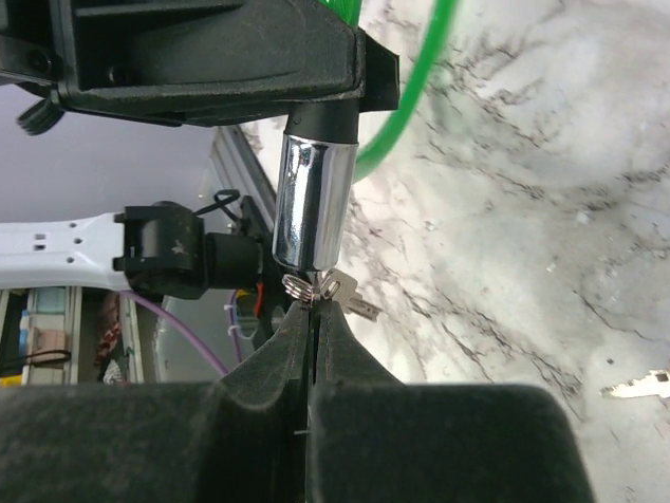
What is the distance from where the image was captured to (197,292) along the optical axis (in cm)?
42.3

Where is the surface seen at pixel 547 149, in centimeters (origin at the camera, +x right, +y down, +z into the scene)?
(10.8, -5.2, 20.9)

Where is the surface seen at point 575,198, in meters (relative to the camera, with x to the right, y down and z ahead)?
(0.115, -0.025, 0.196)

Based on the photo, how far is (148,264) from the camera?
1.236 ft

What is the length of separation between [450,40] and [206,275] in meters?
0.306

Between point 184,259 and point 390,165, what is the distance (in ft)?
0.702

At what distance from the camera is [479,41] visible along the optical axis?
0.818 feet

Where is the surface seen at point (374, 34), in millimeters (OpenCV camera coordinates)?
(32, -178, 339)

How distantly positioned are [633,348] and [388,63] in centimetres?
15.5

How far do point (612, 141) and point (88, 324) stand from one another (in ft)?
9.085

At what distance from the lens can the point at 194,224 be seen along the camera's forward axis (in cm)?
42.0

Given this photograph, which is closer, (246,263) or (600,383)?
(600,383)

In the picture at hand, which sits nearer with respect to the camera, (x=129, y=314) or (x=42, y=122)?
(x=42, y=122)

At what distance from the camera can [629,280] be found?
0.174 m

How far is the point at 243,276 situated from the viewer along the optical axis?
453 millimetres

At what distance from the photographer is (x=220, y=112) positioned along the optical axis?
136 millimetres

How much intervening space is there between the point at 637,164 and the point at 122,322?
9.138ft

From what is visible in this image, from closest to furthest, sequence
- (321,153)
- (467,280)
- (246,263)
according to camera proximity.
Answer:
1. (321,153)
2. (467,280)
3. (246,263)

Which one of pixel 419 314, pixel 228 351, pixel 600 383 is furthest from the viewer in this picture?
pixel 228 351

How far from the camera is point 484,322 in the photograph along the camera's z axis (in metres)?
0.232

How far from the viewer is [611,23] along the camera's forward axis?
0.618 feet

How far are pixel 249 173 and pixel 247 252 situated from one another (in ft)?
0.448

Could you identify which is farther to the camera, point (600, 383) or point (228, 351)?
point (228, 351)
